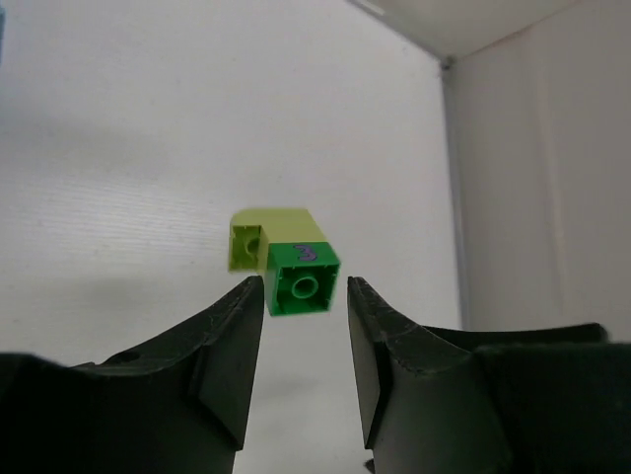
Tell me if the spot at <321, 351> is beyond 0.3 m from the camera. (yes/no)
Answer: yes
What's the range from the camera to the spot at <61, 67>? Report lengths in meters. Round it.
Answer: about 0.31 m
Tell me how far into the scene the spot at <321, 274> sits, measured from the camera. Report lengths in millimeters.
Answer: about 172 mm
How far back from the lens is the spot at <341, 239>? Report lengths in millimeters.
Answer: about 506 mm
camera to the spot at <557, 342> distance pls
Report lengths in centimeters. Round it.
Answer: about 24 cm
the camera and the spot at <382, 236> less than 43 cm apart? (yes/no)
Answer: no
